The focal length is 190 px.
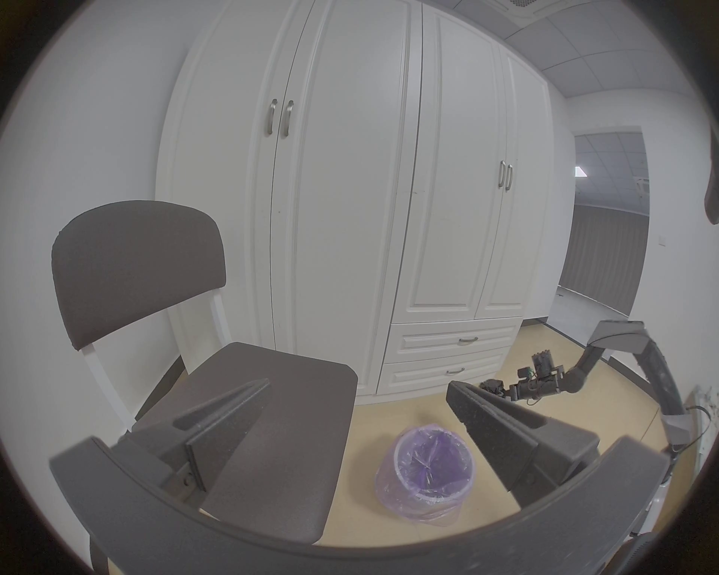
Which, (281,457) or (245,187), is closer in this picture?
(281,457)

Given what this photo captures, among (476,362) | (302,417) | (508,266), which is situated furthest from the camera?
(476,362)

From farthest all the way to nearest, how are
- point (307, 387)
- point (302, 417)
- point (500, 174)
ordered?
point (500, 174)
point (307, 387)
point (302, 417)

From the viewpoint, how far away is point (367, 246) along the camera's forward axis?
572 mm

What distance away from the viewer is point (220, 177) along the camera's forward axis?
41.9 cm

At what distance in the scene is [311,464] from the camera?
22.1 cm

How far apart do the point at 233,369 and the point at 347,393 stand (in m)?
0.265

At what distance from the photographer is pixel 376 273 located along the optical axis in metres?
0.605

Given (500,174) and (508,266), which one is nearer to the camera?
(500,174)

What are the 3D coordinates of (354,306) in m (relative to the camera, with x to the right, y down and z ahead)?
(-0.016, 0.058, 0.628)

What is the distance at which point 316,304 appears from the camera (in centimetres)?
60.0

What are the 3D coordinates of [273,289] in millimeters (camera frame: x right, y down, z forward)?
(-256, 2, 556)

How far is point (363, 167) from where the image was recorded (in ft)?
1.613

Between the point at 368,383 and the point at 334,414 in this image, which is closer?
the point at 334,414

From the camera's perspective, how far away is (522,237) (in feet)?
2.240

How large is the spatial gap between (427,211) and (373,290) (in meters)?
0.305

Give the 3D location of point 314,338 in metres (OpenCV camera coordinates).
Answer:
(-0.151, 0.170, 0.639)

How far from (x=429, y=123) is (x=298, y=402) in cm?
81.8

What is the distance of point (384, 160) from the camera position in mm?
494

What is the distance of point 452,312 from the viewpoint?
721 millimetres

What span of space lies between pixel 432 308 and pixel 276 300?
543 millimetres

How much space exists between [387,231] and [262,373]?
0.505 metres

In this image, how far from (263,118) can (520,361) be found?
6.477 feet
